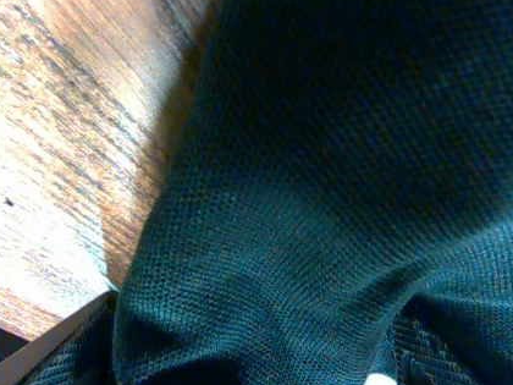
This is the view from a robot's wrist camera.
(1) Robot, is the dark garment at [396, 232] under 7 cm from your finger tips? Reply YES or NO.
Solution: YES
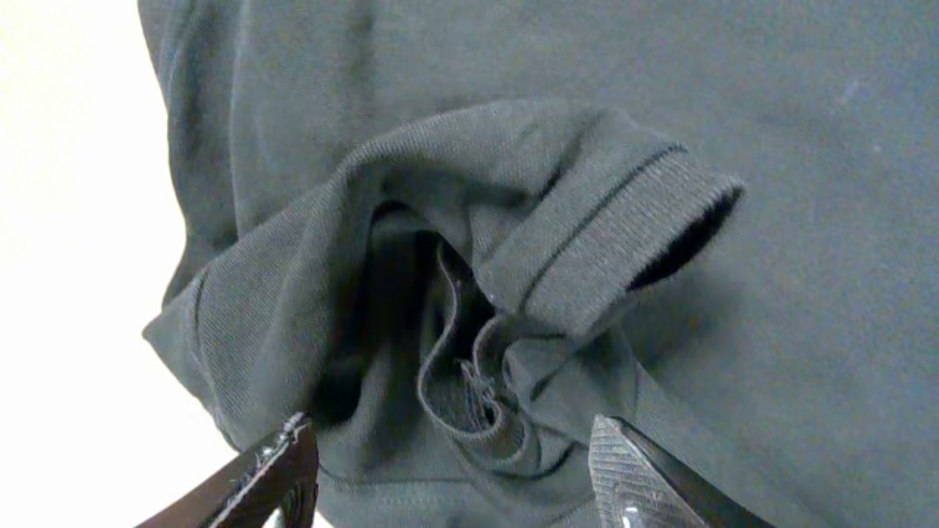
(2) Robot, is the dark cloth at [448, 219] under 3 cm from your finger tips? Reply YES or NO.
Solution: NO
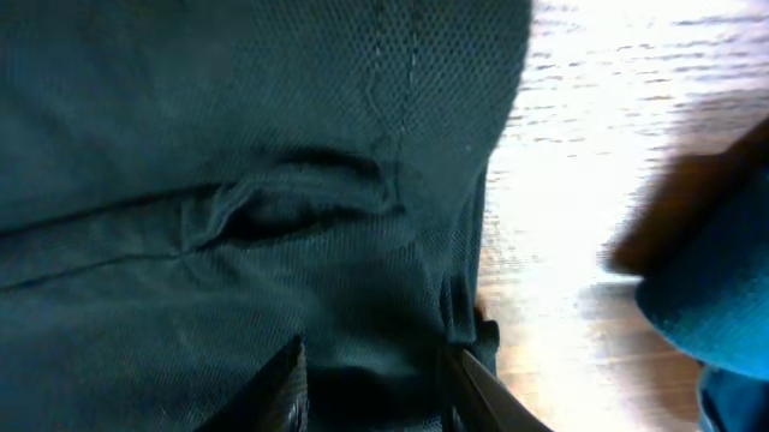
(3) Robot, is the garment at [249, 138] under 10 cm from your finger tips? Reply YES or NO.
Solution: YES
